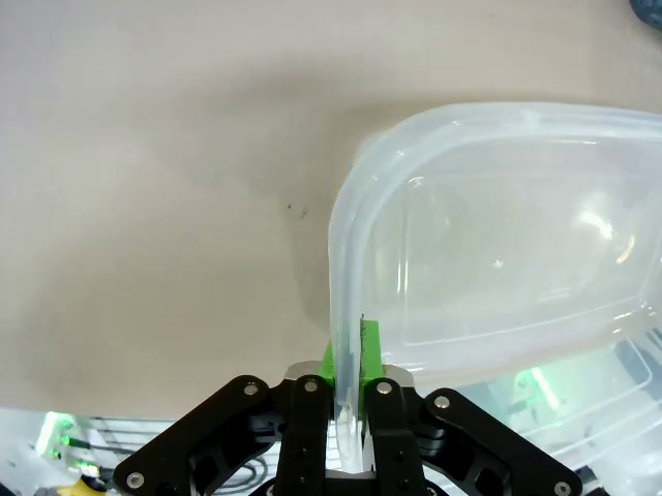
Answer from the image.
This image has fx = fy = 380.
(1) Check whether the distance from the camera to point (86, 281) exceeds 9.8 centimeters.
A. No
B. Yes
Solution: B
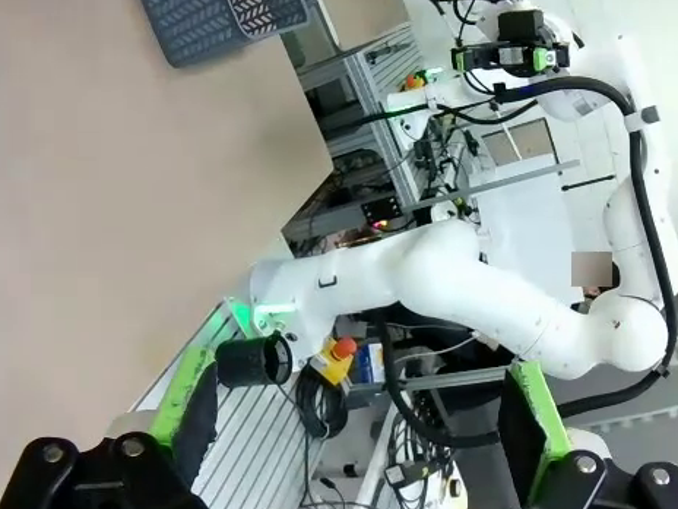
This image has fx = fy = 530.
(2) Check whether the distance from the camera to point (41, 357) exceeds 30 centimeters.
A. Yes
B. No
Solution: A
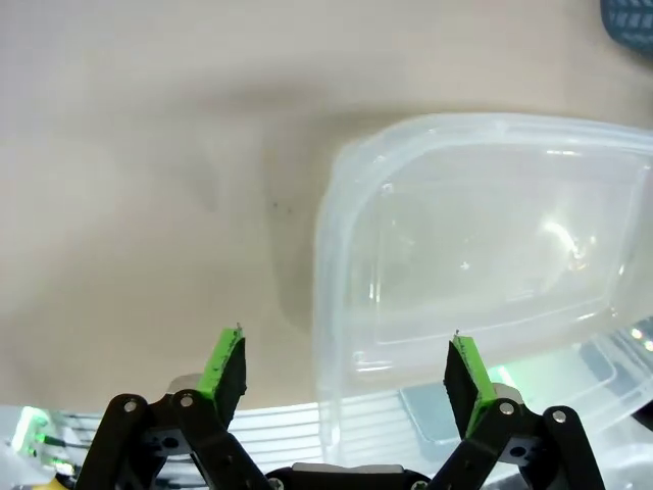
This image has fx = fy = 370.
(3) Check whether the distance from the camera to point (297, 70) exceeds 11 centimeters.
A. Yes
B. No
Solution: A
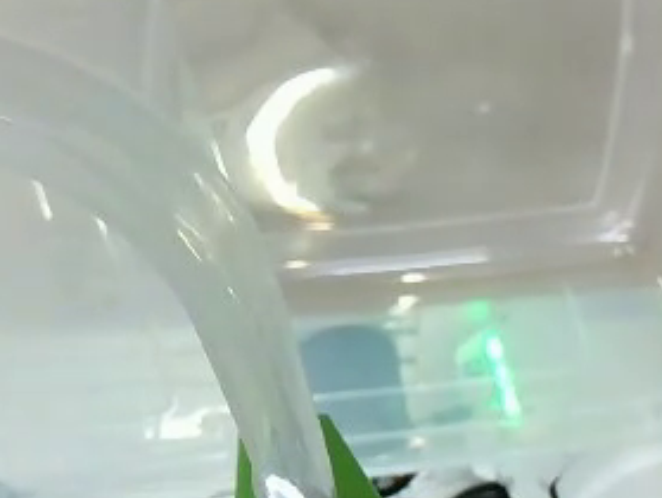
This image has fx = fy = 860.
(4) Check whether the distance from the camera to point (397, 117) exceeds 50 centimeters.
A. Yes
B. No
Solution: B
